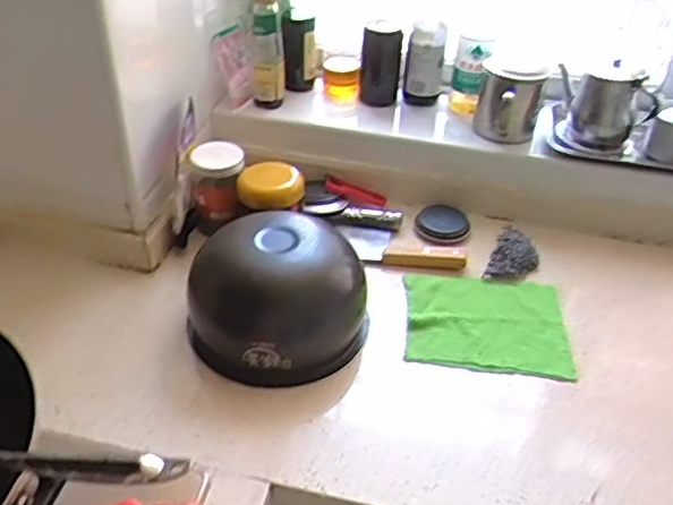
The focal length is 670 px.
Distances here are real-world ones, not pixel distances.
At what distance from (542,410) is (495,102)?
456 millimetres

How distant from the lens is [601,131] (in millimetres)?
1003

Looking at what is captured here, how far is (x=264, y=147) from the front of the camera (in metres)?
1.085

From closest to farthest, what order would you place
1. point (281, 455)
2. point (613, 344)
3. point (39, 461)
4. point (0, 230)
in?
point (39, 461)
point (281, 455)
point (613, 344)
point (0, 230)

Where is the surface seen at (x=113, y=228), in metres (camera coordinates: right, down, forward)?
(-0.304, -0.033, 0.910)

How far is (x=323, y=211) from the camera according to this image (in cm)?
101.8

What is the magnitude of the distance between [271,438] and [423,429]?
0.164m

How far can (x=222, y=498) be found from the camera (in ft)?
2.164

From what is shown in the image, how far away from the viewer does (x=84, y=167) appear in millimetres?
880

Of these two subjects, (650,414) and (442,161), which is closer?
(650,414)

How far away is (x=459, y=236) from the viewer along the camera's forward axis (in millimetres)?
982

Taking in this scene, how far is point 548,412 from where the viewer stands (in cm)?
76.0

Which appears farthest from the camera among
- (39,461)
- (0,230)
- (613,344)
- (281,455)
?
(0,230)

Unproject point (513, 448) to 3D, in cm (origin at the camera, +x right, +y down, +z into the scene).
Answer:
(19.4, 21.5, 72.8)

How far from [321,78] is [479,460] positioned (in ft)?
2.305

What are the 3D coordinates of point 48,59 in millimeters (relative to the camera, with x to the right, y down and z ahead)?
(-346, -232, 800)

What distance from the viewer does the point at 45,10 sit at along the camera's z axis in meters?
0.756

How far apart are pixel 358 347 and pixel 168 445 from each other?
253 millimetres

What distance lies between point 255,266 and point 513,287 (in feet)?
1.256

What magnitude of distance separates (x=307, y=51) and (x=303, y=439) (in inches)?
26.57

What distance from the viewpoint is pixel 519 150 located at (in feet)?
3.309

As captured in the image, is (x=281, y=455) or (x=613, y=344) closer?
(x=281, y=455)
